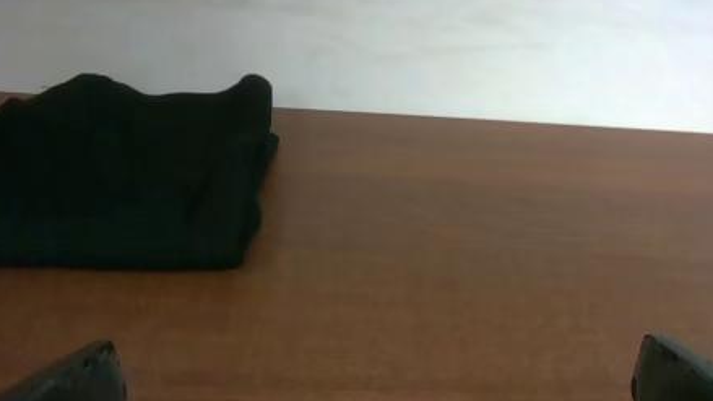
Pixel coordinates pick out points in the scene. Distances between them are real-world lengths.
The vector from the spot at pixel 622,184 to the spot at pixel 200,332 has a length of 0.414 meters.
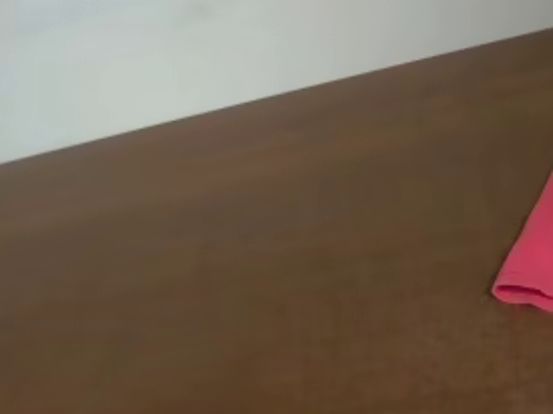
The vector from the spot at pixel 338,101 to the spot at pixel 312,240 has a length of 0.205 meters.
